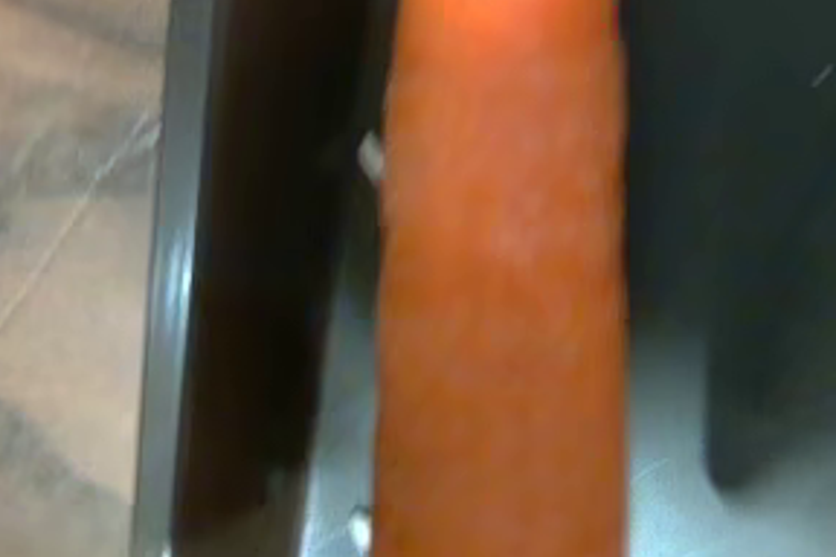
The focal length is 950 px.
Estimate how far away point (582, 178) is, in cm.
8.0
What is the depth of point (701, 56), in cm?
9.4
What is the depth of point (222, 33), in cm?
9.5
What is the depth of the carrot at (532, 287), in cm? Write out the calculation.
Actual span ≈ 2.2 cm
Edges: (381, 279), (624, 293)
Span in the image = √((624 − 381)² + (293 − 279)²) = 243 px
Distance from the camera = focal length × actual span ÷ span in the image = 950 × 2.2 ÷ 243 = 8.6 cm
